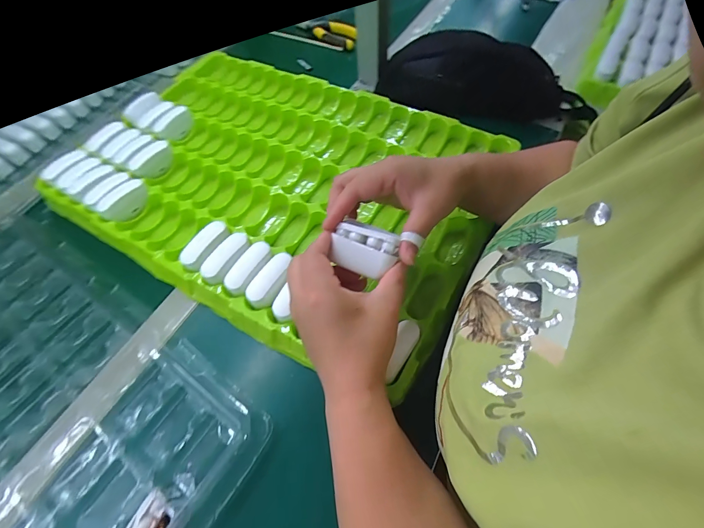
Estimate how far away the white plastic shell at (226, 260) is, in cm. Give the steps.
Opposite edges: (242, 233), (205, 281)
True size ≈ 6.9 cm
Apparent size = √((242 − 205)² + (281 − 233)²) = 61 px
Focal length ≈ 320 px
Distance = focal length × true size ÷ apparent size = 320 × 6.9 ÷ 61 = 36.2 cm
